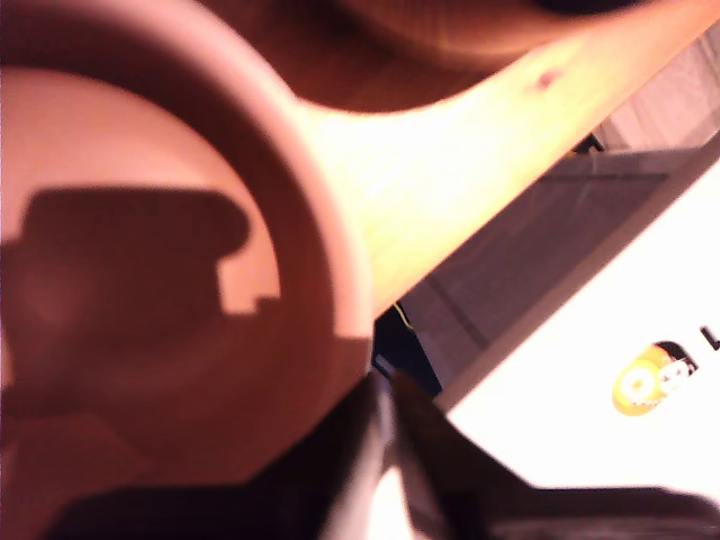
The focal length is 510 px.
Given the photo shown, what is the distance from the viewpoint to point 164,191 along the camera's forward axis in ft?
0.656

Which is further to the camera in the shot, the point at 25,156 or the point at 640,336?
the point at 640,336

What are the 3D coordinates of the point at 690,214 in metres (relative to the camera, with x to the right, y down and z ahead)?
(0.166, -0.027, 0.261)

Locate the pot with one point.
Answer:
[145,339]

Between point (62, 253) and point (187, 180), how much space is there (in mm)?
56

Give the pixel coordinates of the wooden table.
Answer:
(449, 169)

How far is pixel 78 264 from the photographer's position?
0.660 ft

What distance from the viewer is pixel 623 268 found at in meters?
0.261

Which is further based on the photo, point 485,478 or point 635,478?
point 635,478

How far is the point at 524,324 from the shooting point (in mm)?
276

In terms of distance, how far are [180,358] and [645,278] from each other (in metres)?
0.229

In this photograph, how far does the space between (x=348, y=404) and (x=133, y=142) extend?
0.140 meters

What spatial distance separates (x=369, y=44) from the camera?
22.8 centimetres

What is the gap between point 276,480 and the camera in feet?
0.263

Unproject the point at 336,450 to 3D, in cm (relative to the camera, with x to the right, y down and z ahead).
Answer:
(-0.5, 3.2, 8.9)

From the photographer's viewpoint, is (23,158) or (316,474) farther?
(23,158)

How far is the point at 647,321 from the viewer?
268mm

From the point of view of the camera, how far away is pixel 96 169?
19.3 centimetres

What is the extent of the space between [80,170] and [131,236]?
0.098 feet
